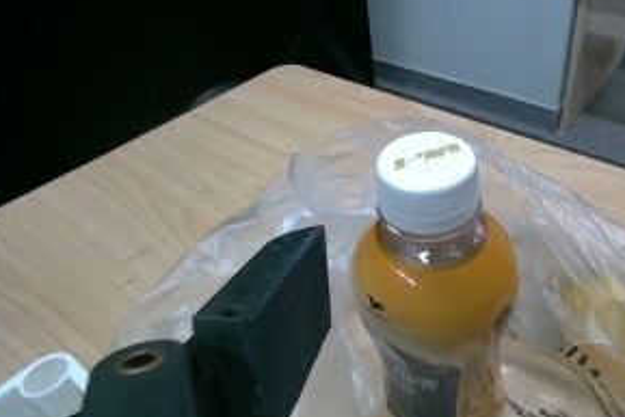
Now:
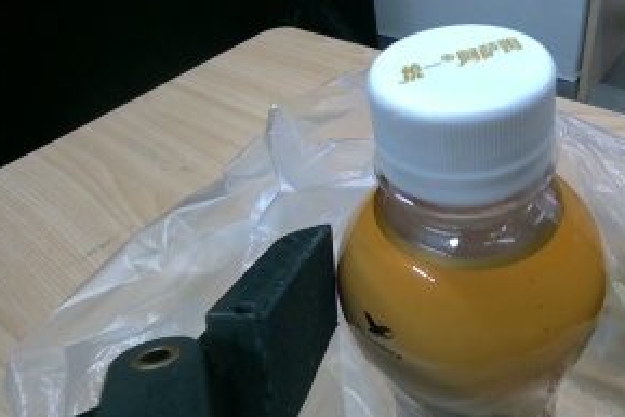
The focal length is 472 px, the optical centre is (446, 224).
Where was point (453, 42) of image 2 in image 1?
[423, 144]
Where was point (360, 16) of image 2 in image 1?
[356, 44]
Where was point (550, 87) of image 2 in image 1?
[474, 172]
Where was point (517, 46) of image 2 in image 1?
[458, 149]
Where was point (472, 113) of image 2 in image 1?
[430, 188]
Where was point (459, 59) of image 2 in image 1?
[425, 156]
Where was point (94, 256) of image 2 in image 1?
[132, 261]
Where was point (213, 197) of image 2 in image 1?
[249, 218]
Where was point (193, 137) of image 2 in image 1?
[213, 162]
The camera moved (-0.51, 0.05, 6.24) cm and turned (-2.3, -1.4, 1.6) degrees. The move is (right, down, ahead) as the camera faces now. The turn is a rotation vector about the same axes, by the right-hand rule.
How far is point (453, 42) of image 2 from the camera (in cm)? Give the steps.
In image 1: (423, 144)
Lens distortion: small
Corrected for the turn = (423, 144) rotated by (2.3, 1.4, -1.6) degrees = (432, 125)
Disparity in y = 125 − 42 = 83 px
Pixels from centre = 125 − 224 = -99 px
Depth = (focal length × move down − pixels from centre × move ahead) ÷ disparity = (472 × 0.05 − (-99) × 6.24) ÷ 83 = (23.6 − (-617.76)) ÷ 83 = 641.36 ÷ 83 = 7.7 cm
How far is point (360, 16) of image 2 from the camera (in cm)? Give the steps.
In image 1: (356, 44)
Lens distortion: small
Corrected for the turn = (356, 44) rotated by (2.3, 1.4, -1.6) degrees = (361, 25)
Disparity in y = 25 − 16 = 9 px, too small to triangulate
Estimated depth ≈ 148.7 cm
